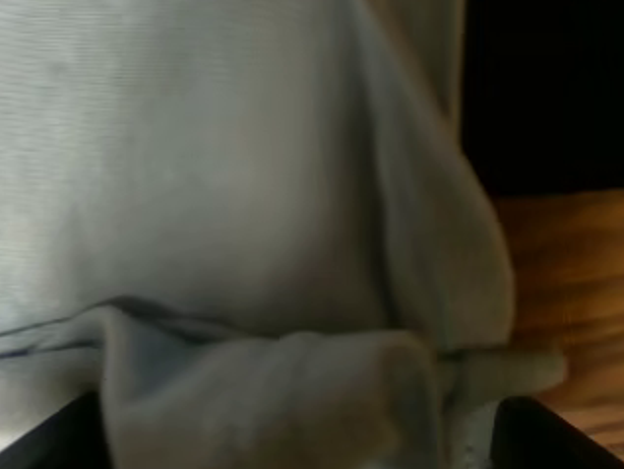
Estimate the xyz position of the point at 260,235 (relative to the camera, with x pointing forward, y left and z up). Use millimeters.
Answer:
(94, 8, 0)

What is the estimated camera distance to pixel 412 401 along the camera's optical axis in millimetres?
95

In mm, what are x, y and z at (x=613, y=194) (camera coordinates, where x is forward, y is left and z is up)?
(88, -42, 6)

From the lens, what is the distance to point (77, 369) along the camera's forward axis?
0.341 feet

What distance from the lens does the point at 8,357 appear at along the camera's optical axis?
0.345ft

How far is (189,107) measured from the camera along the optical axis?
0.089 metres

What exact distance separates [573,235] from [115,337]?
70 millimetres

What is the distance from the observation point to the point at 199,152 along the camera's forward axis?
91 millimetres

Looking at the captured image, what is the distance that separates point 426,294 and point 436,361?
0.036 ft

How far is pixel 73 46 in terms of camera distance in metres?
0.087

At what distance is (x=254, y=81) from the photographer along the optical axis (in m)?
0.087

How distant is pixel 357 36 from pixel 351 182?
0.066ft

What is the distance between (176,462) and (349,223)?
0.045 meters

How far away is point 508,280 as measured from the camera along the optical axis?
0.093 metres

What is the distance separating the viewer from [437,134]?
0.085m

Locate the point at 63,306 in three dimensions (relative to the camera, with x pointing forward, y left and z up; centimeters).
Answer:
(10.1, 3.9, -1.1)
